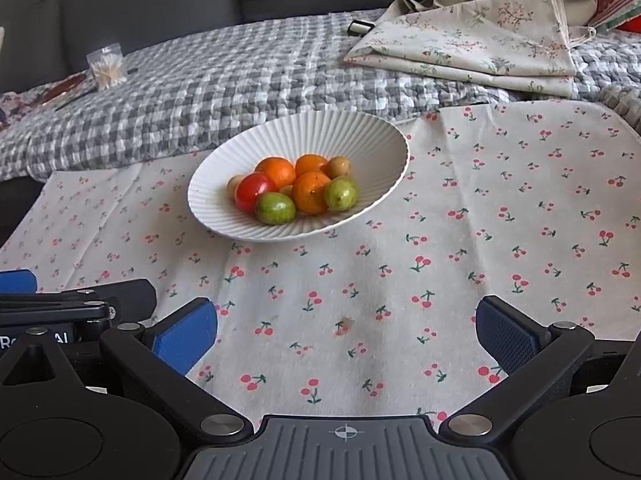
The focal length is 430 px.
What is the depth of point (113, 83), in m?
0.700
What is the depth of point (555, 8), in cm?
53.1
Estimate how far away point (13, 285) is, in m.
0.185
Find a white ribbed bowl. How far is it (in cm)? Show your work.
Position in the image: (380, 136)
Opposite edges: (190, 210), (406, 142)
Size in the image = √((406 - 190)² + (210 - 142)²) = 226 px
True size ≈ 21.1 cm
Distance from the camera = focal length · true size / size in the image = 430 · 21.1 / 226 = 40.1 cm
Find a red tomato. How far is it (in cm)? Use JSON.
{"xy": [254, 190], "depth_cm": 36.5}
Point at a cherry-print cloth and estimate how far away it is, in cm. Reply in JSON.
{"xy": [544, 216], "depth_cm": 33.5}
